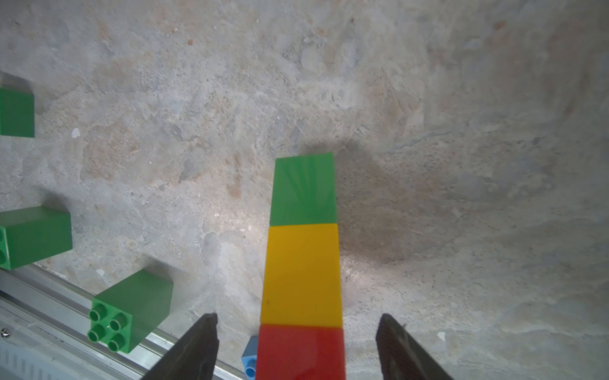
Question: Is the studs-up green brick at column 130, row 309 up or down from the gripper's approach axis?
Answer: down

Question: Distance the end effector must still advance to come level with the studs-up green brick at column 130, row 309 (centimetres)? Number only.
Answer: 3.6

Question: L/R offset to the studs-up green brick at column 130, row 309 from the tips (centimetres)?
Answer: left: 11.4

